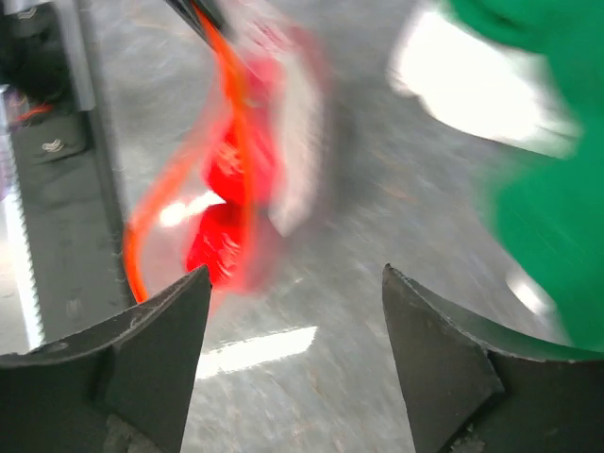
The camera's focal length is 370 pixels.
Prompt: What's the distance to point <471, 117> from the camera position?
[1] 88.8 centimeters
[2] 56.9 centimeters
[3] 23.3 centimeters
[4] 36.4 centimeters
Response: 4

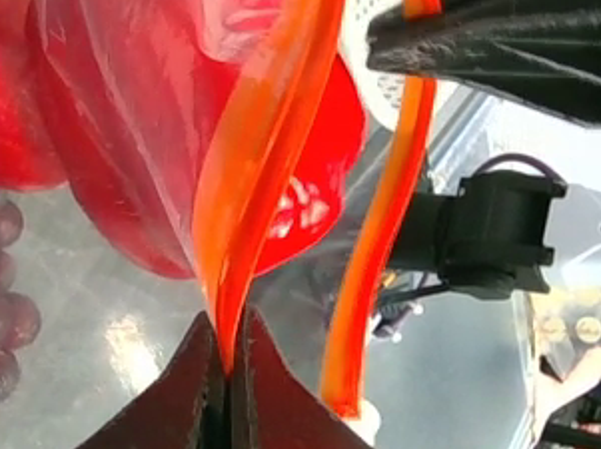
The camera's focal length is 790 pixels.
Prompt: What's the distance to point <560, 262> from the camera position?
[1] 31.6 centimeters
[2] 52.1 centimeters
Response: 2

